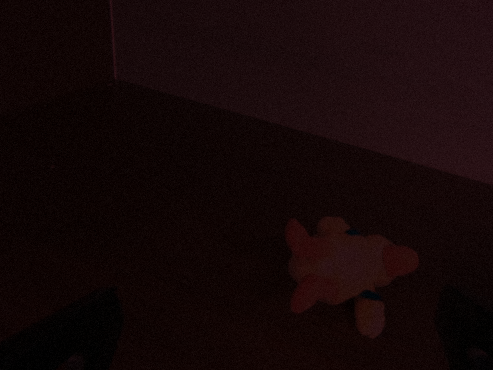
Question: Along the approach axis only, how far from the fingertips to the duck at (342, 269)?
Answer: 0.153 m

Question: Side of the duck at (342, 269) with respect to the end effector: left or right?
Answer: right

